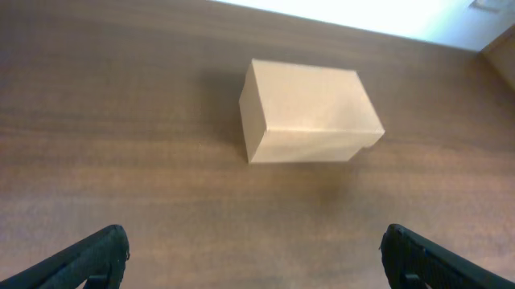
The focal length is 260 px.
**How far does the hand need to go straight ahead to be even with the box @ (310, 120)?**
28.0 cm

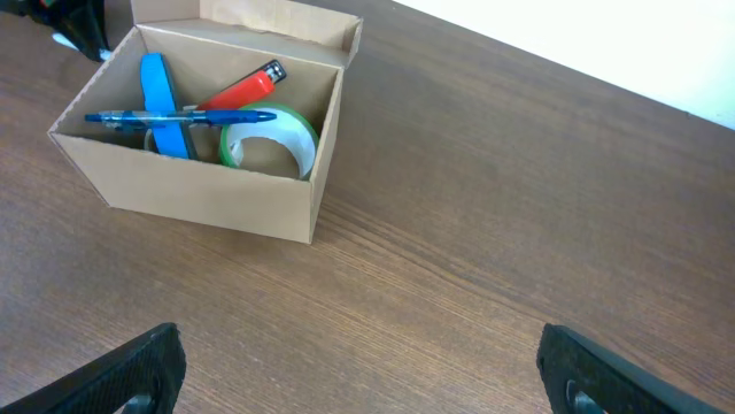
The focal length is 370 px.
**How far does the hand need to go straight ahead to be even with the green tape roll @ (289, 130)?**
29.2 cm

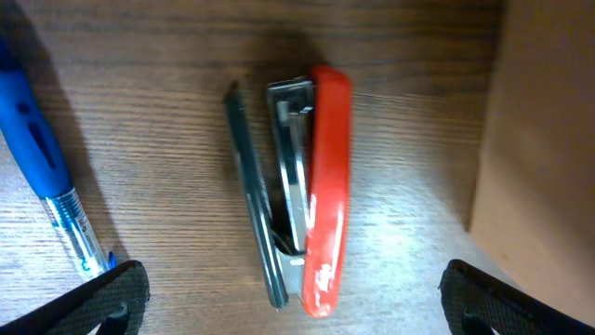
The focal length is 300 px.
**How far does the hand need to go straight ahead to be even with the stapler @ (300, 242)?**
2.3 cm

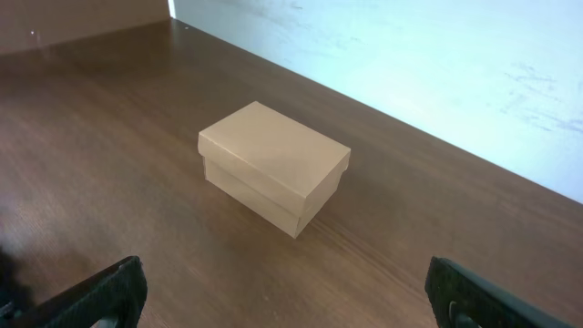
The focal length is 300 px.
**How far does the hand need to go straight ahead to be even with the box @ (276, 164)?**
31.0 cm

